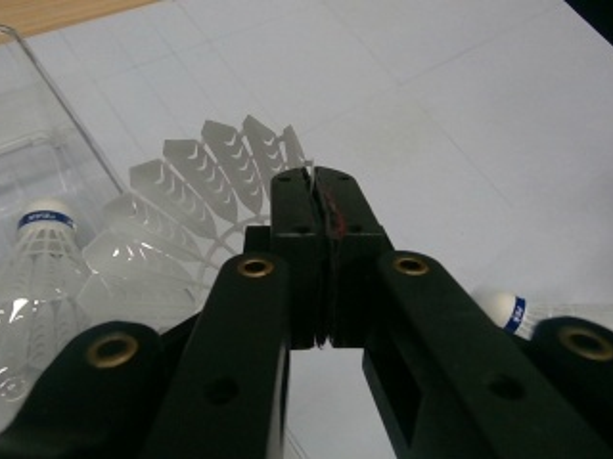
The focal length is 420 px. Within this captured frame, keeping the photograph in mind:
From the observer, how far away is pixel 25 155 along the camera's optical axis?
0.759 ft

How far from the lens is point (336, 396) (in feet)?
0.742

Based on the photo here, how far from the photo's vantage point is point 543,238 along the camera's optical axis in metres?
0.319

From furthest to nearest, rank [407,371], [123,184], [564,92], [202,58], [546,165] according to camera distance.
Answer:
[564,92] → [546,165] → [202,58] → [123,184] → [407,371]

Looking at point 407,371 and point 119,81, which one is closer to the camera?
point 407,371

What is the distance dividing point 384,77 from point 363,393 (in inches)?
9.66

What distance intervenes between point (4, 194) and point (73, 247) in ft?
0.207

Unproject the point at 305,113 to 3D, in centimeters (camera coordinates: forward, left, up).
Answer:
(30.3, 0.1, 8.5)

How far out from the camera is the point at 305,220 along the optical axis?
0.308ft

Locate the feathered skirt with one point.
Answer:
[209,173]

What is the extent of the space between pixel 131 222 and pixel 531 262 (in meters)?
0.273

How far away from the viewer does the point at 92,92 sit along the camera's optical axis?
0.854 feet

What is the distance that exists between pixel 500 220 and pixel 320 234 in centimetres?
26.2

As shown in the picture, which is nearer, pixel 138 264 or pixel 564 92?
pixel 138 264

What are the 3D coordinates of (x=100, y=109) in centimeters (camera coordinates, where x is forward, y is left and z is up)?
(25.7, 13.1, 7.6)

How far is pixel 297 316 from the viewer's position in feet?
0.290

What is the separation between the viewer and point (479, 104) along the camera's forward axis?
0.363 meters

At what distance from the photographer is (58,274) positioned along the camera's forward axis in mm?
189
